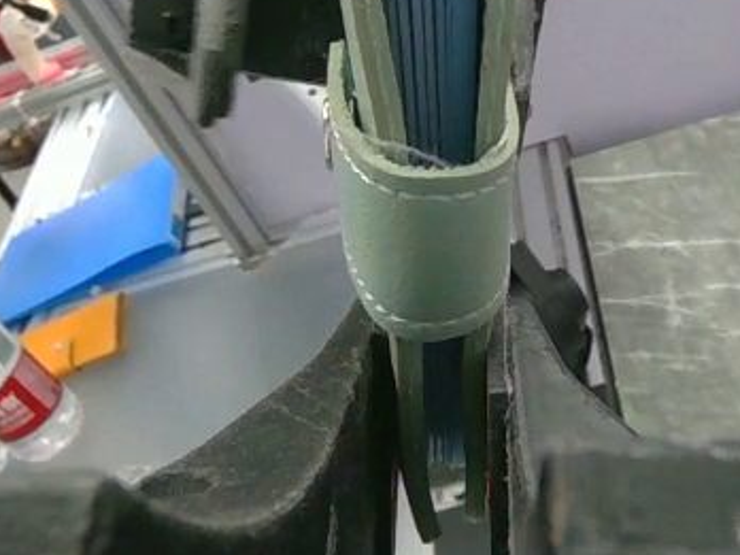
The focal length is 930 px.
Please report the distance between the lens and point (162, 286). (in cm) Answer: approx. 90.2 cm
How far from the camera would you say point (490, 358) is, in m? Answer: approx. 0.123 m
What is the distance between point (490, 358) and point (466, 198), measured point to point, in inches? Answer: approx. 1.2 in
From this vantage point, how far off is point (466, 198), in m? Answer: approx. 0.100 m
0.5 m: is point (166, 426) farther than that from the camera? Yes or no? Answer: yes
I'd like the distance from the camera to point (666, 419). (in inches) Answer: approx. 23.0 in
